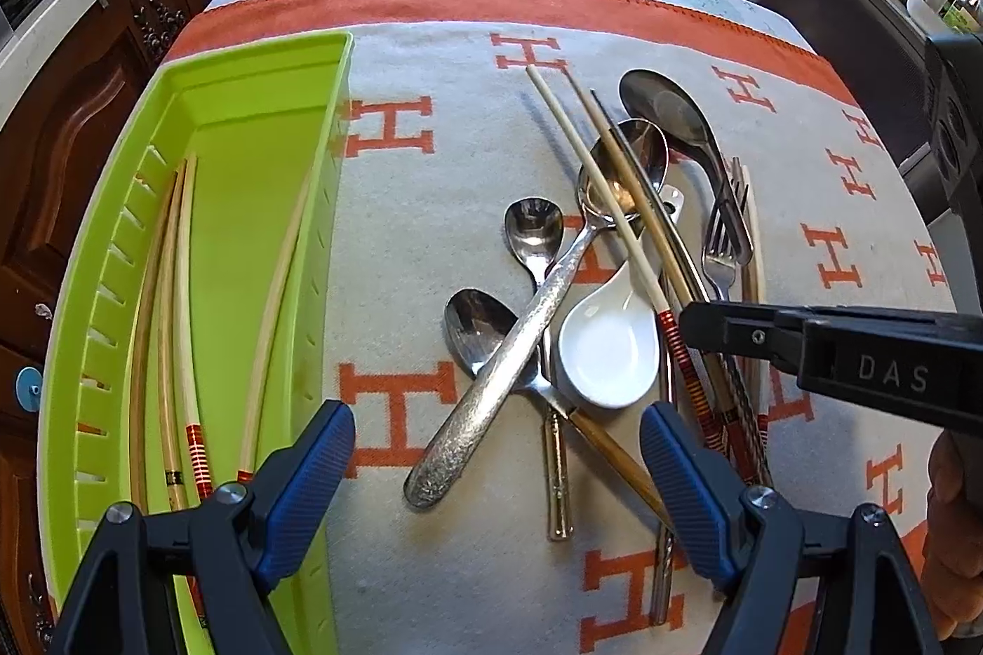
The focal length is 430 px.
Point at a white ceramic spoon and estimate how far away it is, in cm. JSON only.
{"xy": [609, 336], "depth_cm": 16.4}
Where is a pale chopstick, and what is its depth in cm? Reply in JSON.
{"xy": [142, 336], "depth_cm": 14.9}
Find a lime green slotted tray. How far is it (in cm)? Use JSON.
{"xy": [262, 115], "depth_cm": 20.7}
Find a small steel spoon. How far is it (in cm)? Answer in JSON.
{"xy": [531, 226], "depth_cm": 18.6}
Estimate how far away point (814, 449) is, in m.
0.16
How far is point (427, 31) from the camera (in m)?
0.25
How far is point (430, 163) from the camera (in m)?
0.20
